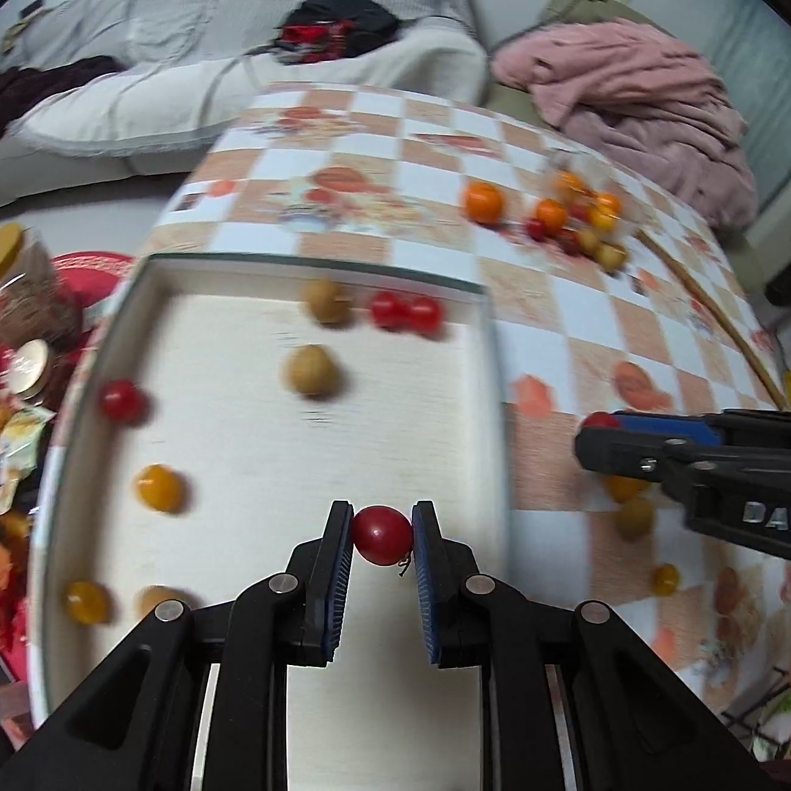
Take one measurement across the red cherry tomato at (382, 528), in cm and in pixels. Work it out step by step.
True size ≈ 1.9 cm
Opposite edges: (382, 505), (382, 566)
Size in pixels = 566 - 505 = 61 px
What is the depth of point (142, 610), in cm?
12.6
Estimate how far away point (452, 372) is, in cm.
21.6
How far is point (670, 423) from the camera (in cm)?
13.0
